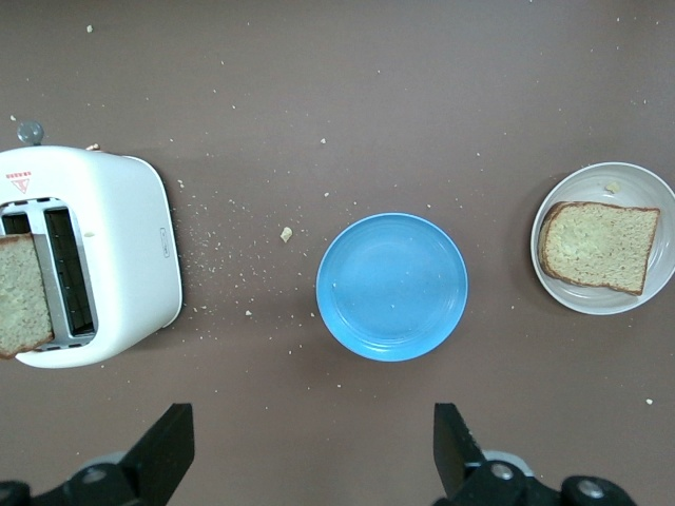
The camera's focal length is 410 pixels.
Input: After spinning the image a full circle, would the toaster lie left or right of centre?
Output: left
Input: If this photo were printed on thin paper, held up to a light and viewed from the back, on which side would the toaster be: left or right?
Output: right
